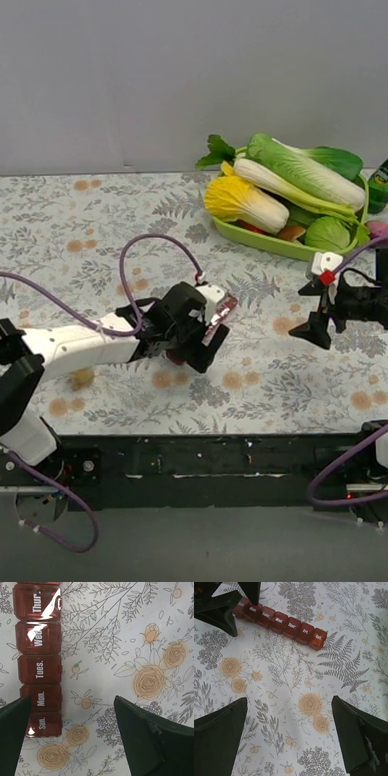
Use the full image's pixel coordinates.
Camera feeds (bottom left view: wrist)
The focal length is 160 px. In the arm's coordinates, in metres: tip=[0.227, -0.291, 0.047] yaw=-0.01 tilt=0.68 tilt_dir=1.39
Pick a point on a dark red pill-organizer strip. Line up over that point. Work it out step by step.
Dark red pill-organizer strip: pixel (39, 669)
Going straight down, the gripper lands at: (69, 691)
Offset right in the picture: about -0.029 m
Offset up in the picture: about 0.029 m
Picture right, in the arm's axes = (cos(yaw), sin(yaw)) = (cos(-0.01), sin(-0.01)) = (1.000, -0.010)
Picture up, in the arm's axes = (-sin(yaw), cos(yaw)) = (0.010, 1.000)
Move = offset right * picture right + offset up * picture up = -0.029 * (1.000, -0.010) + 0.029 * (0.010, 1.000) = (-0.029, 0.029) m
New position = tip + move = (0.227, -0.291) + (-0.029, 0.029) = (0.198, -0.262) m
Distance to move = sqrt((-0.029)^2 + 0.029^2) = 0.041 m
Lined up before the move (within 0.02 m)? 0.041 >= 0.02, so no
